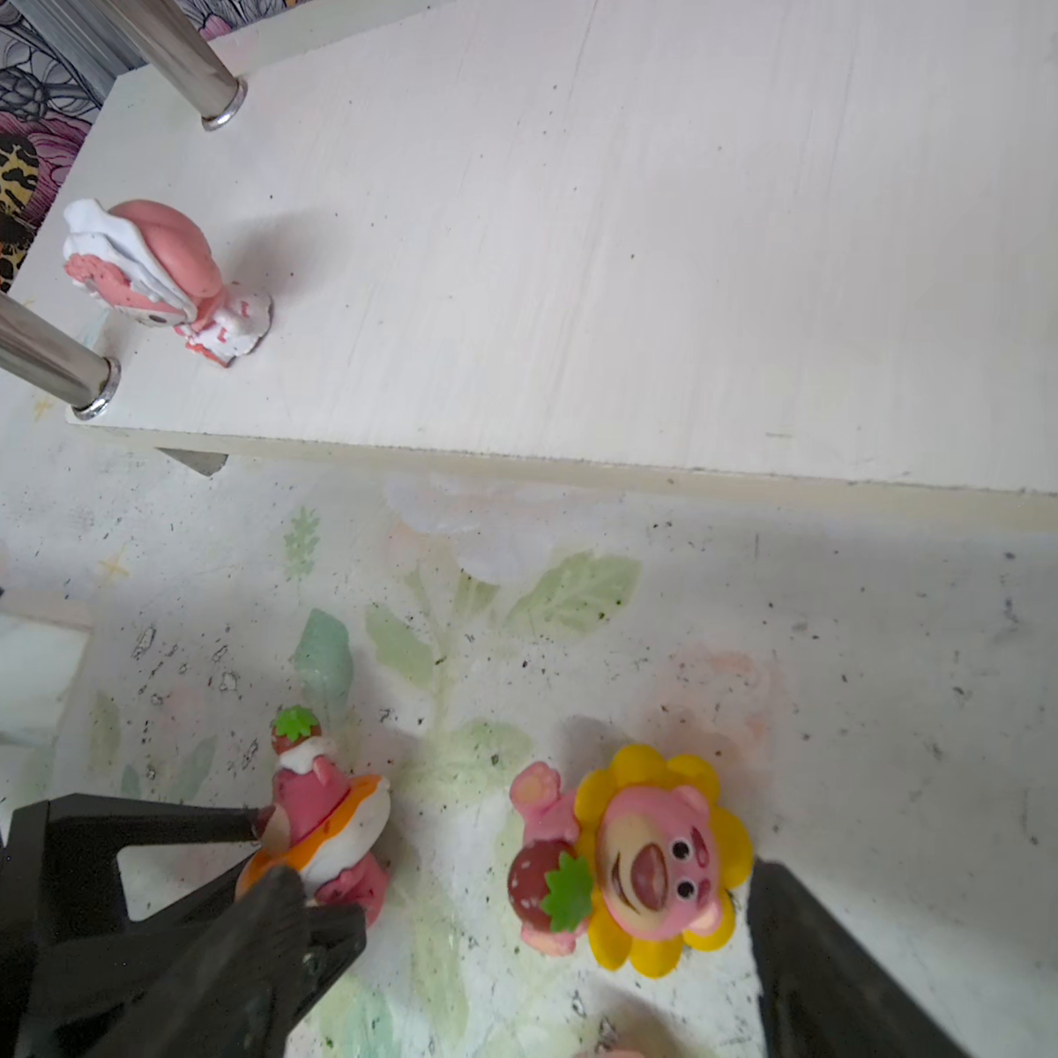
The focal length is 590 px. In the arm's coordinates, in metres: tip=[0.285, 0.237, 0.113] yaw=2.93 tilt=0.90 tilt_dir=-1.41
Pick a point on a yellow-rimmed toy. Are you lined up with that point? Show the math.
Yellow-rimmed toy: at (654, 871)
Where the gripper would land if it went straight down: (630, 856)
Offset right in the image ≈ 0.006 m
Offset up in the image ≈ -0.003 m
Image right, in the arm's axes = (cos(yaw), sin(yaw)) = (cos(2.93), sin(2.93)) = (-0.978, 0.210)
Image up, in the arm's axes = (-sin(yaw), cos(yaw)) = (-0.210, -0.978)
Move = offset right · image right + offset up · image up = 0.006 · (-0.978, 0.210) + (-0.003) · (-0.210, -0.978) = (-0.005, 0.004) m
Goal = tip + move = (0.285, 0.237) + (-0.005, 0.004) = (0.280, 0.241) m
Distance to move = √((-0.005)² + 0.004²) = 0.006 m
Lined up (within 0.02 m)? 0.006 < 0.02, so yes
